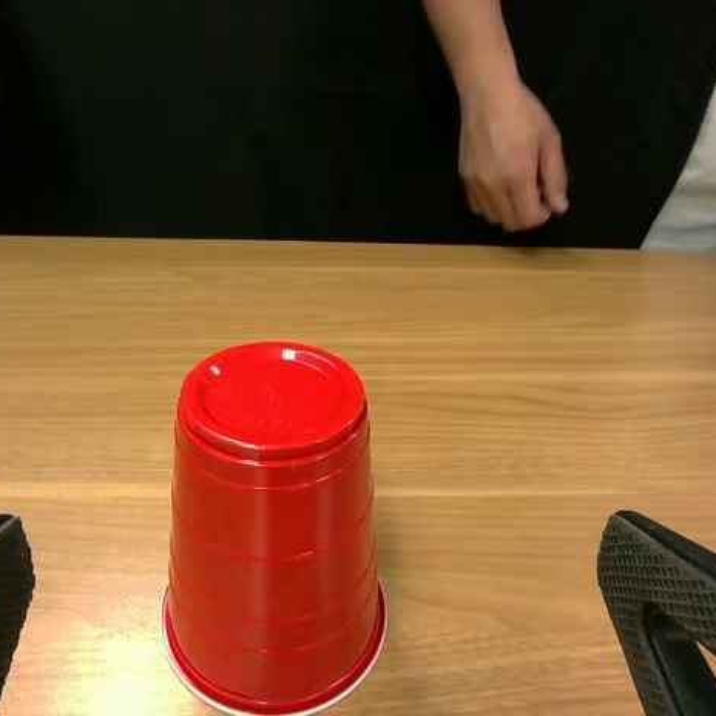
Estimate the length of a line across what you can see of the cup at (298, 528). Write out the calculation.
Physical size ≈ 6.8 cm
Opposite edges: (172, 528), (372, 528)
Apparent size = 372 - 172 = 200 px
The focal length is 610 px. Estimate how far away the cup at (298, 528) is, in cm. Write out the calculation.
Depth = focal length · physical size / apparent size = 610 · 6.8 / 200 = 20.7 cm
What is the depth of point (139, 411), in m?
0.37
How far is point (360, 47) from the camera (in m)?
0.57
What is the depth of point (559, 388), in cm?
40.7
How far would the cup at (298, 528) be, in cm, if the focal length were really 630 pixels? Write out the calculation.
Depth = focal length · physical size / apparent size = 630 · 6.8 / 200 = 21.4 cm
